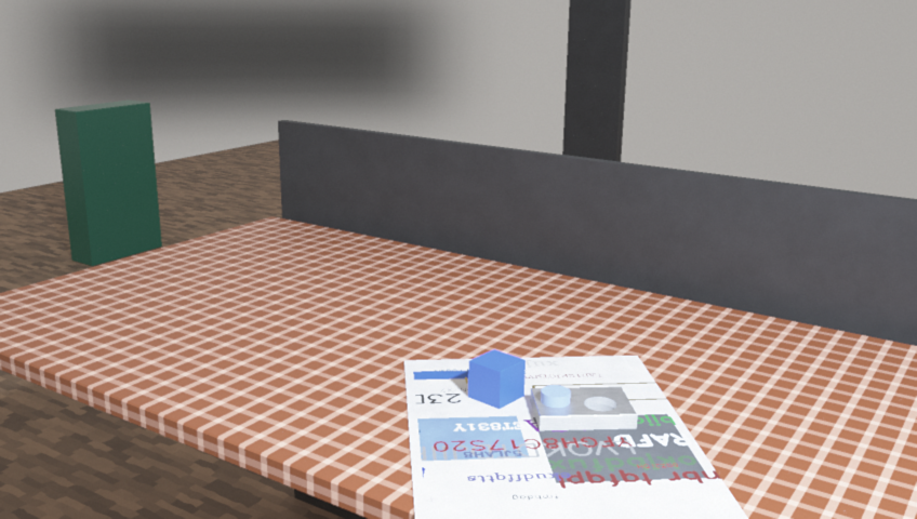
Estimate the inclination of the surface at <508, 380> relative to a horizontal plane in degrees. 90
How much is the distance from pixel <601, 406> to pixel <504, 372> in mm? 121
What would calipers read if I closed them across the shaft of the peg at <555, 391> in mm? 34
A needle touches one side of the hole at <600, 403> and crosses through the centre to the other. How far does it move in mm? 38
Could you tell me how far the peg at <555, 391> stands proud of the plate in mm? 13
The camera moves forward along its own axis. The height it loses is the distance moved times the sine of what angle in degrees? 17
